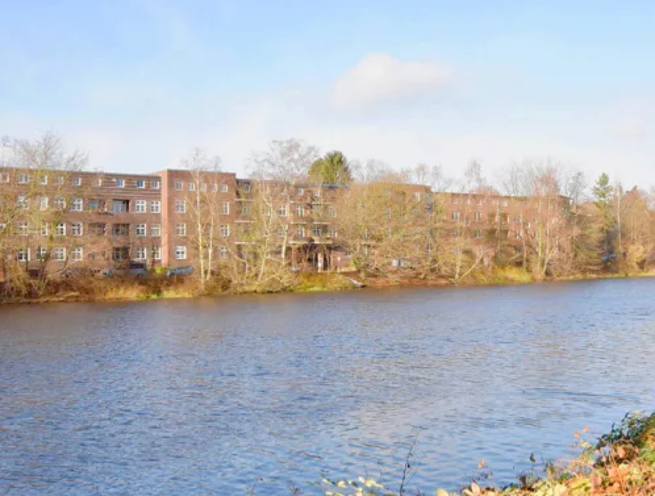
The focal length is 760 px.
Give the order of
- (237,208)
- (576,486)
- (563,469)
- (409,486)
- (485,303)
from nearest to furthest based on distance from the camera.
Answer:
1. (576,486)
2. (563,469)
3. (409,486)
4. (485,303)
5. (237,208)

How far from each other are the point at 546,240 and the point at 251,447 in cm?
3263

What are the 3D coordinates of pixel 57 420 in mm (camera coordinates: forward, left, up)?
(13635, 4710, -3005)

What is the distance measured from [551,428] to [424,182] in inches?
1497

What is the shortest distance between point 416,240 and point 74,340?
28.2 meters

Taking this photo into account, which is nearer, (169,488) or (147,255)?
(169,488)

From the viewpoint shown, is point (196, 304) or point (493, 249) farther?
point (493, 249)

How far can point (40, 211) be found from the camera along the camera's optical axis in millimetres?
43451

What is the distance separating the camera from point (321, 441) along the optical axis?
11340 mm

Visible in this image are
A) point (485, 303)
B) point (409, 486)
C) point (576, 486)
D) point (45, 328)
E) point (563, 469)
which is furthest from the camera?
point (485, 303)

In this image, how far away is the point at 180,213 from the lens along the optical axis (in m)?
49.1

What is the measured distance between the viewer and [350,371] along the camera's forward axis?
1788 cm

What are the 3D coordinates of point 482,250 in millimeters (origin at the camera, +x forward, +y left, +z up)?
(48837, -9984, -170)

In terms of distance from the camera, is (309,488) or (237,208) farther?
(237,208)

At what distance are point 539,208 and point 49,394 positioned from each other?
80.3 ft

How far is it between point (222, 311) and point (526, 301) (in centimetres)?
1425

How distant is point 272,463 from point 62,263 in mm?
36581

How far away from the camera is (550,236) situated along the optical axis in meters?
39.4

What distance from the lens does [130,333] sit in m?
26.8

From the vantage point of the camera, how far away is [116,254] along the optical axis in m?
48.5

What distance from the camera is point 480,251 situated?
48936 mm

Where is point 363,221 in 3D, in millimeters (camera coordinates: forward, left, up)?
(46733, -2238, 1618)

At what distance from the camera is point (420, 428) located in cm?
1189
